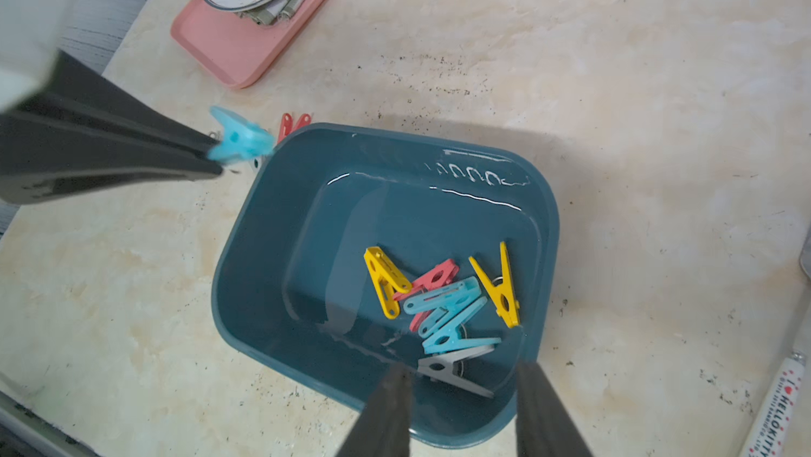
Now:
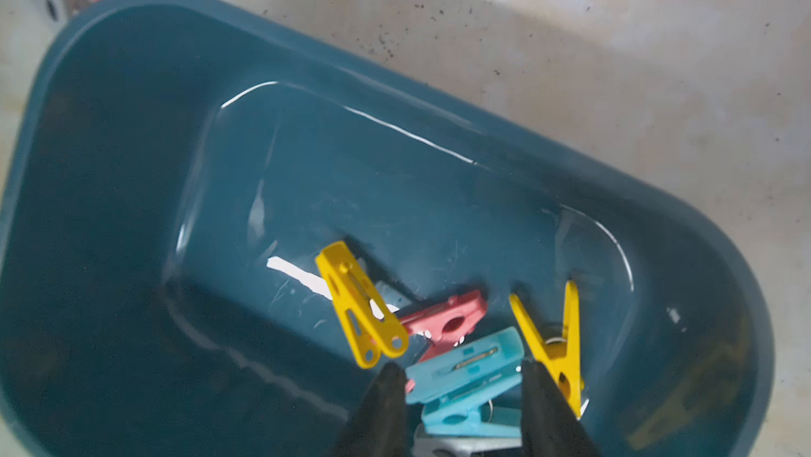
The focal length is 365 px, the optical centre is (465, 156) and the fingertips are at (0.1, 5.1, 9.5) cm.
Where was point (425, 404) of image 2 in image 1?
[425, 337]
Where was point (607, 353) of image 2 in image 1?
[530, 282]
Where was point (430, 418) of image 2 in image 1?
[427, 343]
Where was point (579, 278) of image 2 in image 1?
[509, 241]
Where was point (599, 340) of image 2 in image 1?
[525, 276]
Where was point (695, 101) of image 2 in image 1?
[554, 140]
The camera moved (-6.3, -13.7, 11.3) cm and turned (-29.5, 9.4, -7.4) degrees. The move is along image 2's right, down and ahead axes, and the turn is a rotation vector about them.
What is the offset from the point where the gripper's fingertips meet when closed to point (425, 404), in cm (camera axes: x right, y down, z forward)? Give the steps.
Match in image 1: (425, 337)
Lens distortion: small
Without the rotation = (425, 337) rotated by (29.5, -9.4, 7.4) degrees = (359, 129)
Disparity in y = 129 - 404 = -275 px
Pixels from centre = 129 - 156 = -27 px
Depth = (focal length · move down - pixels from centre · move ahead) / disparity = (365 · (-13.7) - (-27) · 11.3) / (-275) = (-5000.5 - (-305.1)) / (-275) = -4695.4 / (-275) = 17.1 cm
Right of the camera ≈ -1.8 cm
Down from the camera ≈ 10.8 cm
Offset = (right, down, depth) - fingertips = (-1.8, 10.8, 17.1) - (0.1, 5.1, 9.5) = (-1.9, 5.7, 7.6) cm
Between the fingers? no
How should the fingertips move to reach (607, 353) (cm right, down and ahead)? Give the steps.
Match in image 1: (530, 282)
Lens distortion: small
Without the rotation = (530, 282) rotated by (29.5, -9.4, 7.4) degrees = (463, 91)
Disparity in y = 91 - 353 = -262 px
Pixels from centre = 91 - 156 = -65 px
Depth = (focal length · move down - pixels from centre · move ahead) / disparity = (365 · (-13.7) - (-65) · 11.3) / (-262) = (-5000.5 - (-734.5)) / (-262) = -4266 / (-262) = 16.3 cm
Right of the camera ≈ 6.4 cm
Down from the camera ≈ 8.2 cm
Offset = (right, down, depth) - fingertips = (6.4, 8.2, 16.3) - (0.1, 5.1, 9.5) = (6.3, 3.1, 6.8) cm
Between the fingers? no
